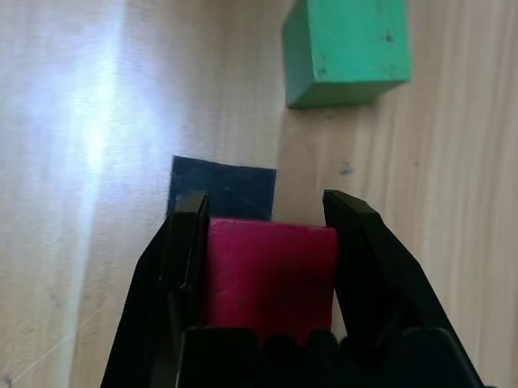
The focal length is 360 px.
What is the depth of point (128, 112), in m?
0.161
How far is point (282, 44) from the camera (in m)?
0.172
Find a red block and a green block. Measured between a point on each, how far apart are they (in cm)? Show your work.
Red block: pixel (269, 271), depth ≈ 11.0 cm
Green block: pixel (345, 37), depth ≈ 13.0 cm
Gap in the image plane ≈ 8.6 cm
Depth gap = 13.0 - 11.0 = 2.0 cm
Straight-line distance = √(gap in the image plane² + depth gap²) = √(8.6² + 2.0²) = 8.8 cm
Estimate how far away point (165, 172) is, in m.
0.163
